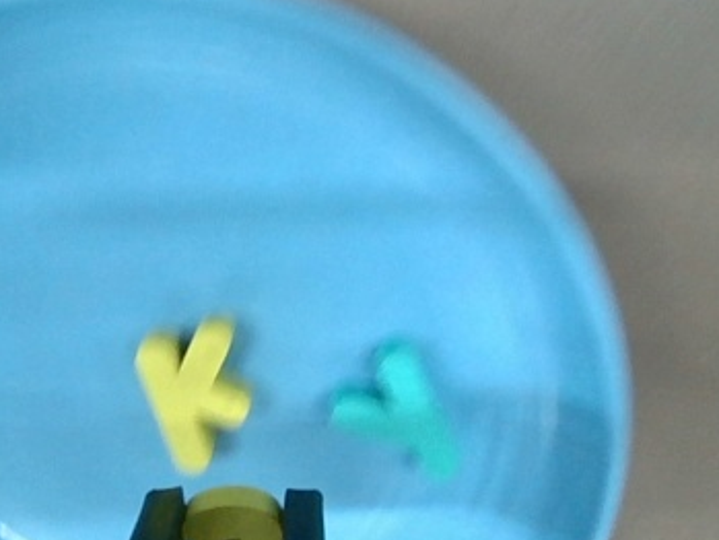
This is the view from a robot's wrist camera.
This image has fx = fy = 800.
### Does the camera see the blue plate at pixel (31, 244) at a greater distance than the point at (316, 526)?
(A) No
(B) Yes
(B)

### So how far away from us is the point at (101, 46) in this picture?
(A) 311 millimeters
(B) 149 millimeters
(B)

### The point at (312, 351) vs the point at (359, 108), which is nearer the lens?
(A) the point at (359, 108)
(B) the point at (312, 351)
(A)

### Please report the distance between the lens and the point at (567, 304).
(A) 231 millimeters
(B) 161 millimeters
(B)

